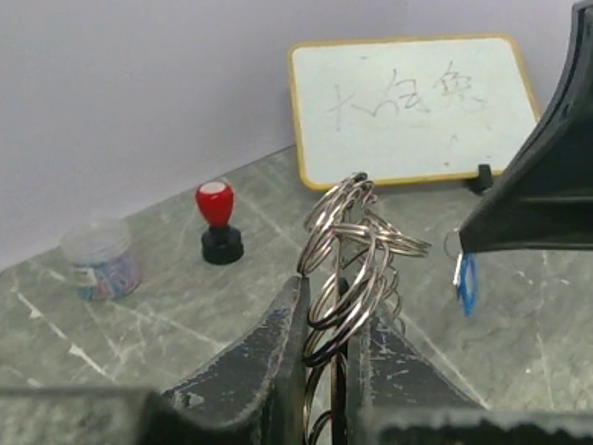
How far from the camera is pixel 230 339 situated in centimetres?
50.0

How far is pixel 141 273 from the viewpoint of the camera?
593mm

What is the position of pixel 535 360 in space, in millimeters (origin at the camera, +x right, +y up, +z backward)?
(186, -107, -446)

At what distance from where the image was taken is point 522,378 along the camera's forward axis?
430 mm

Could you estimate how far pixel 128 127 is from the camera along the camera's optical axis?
0.69 m

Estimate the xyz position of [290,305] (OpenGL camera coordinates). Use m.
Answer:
(-0.001, -0.017, -0.123)

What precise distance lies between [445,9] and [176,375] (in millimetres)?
673

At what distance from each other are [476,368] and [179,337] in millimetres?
242

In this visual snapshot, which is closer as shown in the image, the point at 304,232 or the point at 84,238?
the point at 84,238

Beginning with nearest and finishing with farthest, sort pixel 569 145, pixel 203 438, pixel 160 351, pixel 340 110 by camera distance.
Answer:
1. pixel 203 438
2. pixel 569 145
3. pixel 160 351
4. pixel 340 110

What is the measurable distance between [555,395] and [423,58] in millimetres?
474

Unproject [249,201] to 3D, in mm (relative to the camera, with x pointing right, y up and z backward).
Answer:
(-53, 24, -708)

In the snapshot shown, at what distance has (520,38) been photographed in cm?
80.2

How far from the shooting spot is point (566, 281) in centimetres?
52.9

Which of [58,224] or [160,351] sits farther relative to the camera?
[58,224]

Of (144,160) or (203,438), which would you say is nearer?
(203,438)

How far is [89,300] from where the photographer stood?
1.839ft

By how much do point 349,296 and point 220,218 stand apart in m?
0.47

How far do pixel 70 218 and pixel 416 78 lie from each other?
436mm

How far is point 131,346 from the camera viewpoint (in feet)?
1.64

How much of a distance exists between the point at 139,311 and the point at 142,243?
11.8cm

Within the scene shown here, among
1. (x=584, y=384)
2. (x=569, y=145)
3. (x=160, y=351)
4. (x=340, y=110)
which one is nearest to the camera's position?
(x=569, y=145)

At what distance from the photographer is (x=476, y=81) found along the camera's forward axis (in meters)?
0.73
